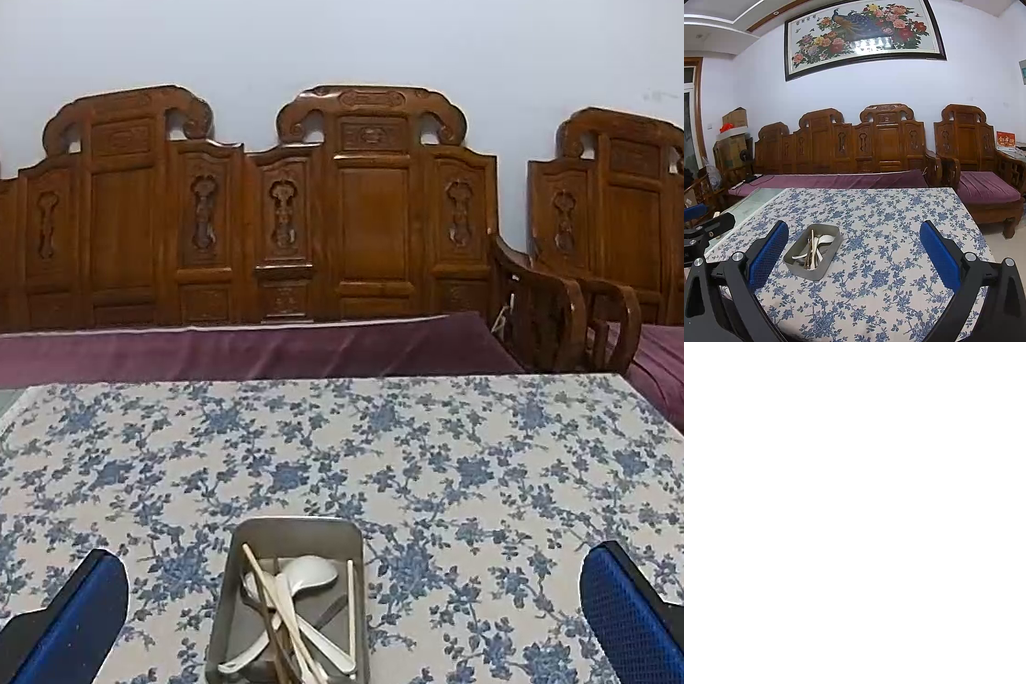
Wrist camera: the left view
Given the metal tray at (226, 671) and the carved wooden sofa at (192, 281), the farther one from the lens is the carved wooden sofa.
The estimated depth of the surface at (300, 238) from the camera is 154 cm.
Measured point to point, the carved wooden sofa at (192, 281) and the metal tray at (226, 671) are 127 cm apart.
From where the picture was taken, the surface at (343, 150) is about 151 cm away.
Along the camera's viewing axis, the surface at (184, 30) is 141 cm out.
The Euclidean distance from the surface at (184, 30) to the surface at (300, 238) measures 72 cm.
